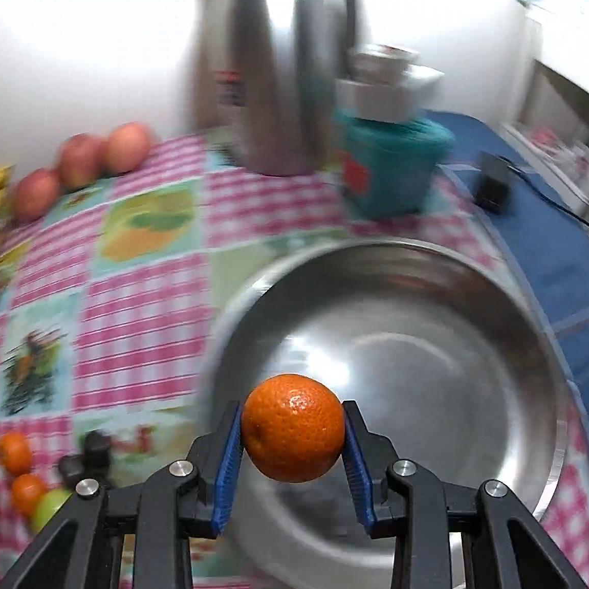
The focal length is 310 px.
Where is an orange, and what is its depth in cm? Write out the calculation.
Location: (290, 415)
Edges: (241, 428), (344, 428)
Size in the image = 344 - 241 = 103 px
Actual size: about 3.5 cm
Depth = focal length * actual size / size in the image = 310 * 3.5 / 103 = 10.5 cm
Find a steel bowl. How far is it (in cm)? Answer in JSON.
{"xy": [407, 329], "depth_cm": 20.4}
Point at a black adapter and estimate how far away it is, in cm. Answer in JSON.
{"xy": [493, 189], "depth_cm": 23.5}
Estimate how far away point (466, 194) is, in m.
0.27
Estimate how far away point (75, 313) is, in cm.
23.1
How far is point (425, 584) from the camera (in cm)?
4.0
